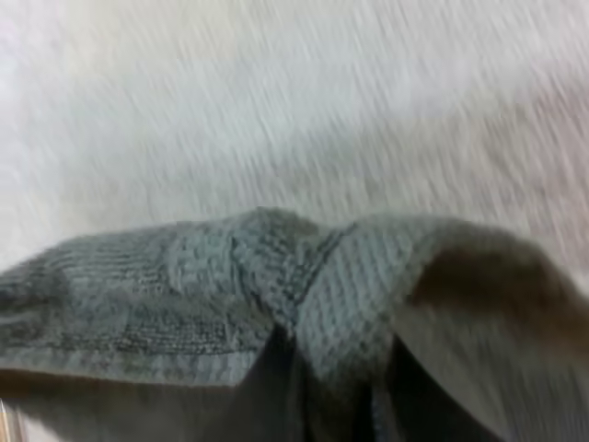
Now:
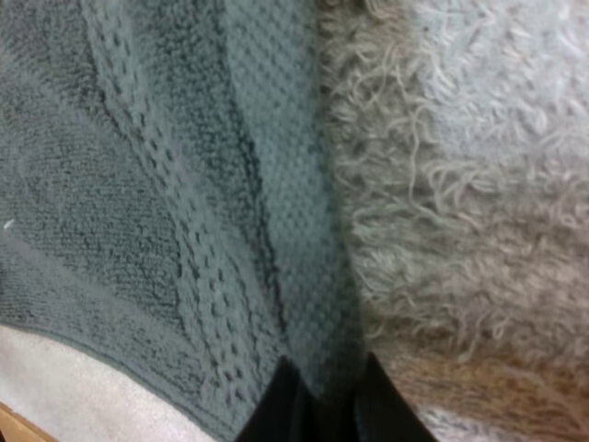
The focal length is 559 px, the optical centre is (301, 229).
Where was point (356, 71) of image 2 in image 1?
out of view
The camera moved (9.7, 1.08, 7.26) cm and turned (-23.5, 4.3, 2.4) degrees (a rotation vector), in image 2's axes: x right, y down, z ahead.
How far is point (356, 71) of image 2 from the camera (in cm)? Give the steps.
Match in image 1: out of view, so can't triangulate
Estimated depth ≈ 10.4 cm
